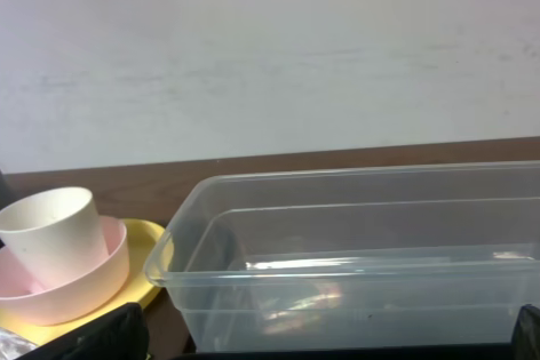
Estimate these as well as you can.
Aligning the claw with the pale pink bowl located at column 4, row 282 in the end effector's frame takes 27.7 cm to the left and 12.3 cm down.
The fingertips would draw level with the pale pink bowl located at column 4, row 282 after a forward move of 18.4 cm.
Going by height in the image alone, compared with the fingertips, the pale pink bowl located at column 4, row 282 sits higher.
